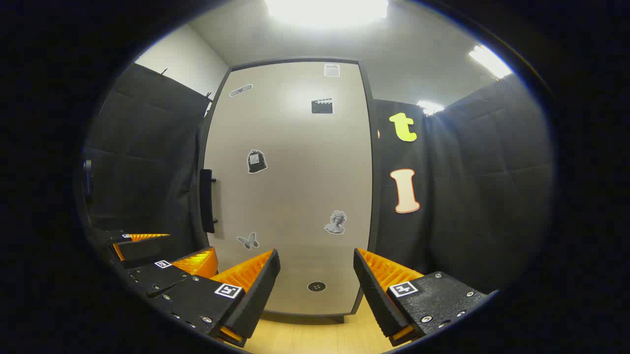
Prompt: Camera distance of the small round dark fitting at (316,286), in m? No need to be exact.
Response: Looks like 0.29 metres.

Prompt: Is the surface at (437,239) further away from the camera than the surface at (374,148)?
Response: yes

Prompt: Give me the range from the camera to the surface at (200,162). (Unit: m) No need to be exact.
Response: Maybe 0.30 metres.

Prompt: whats closer to the camera the surface at (204,132) or the surface at (386,113)
Response: Going with the surface at (204,132).

